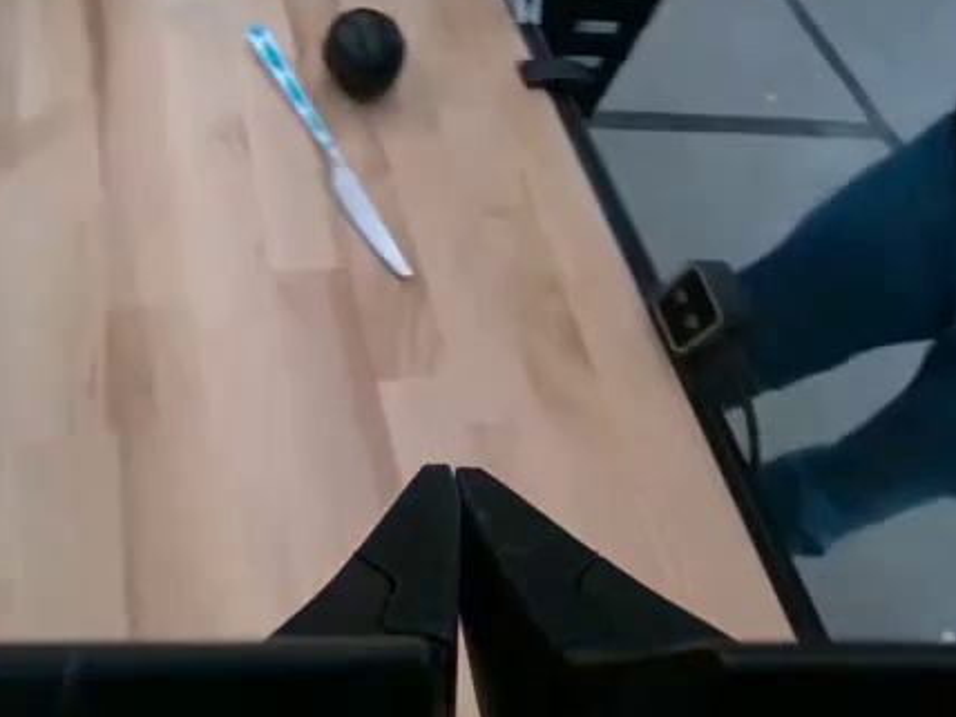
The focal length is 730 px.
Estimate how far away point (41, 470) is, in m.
0.343
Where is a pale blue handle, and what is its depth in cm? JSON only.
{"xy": [329, 153], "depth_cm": 48.2}
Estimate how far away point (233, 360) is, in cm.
39.5
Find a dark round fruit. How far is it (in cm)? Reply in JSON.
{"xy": [365, 52], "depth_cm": 48.5}
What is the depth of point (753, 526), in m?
0.421
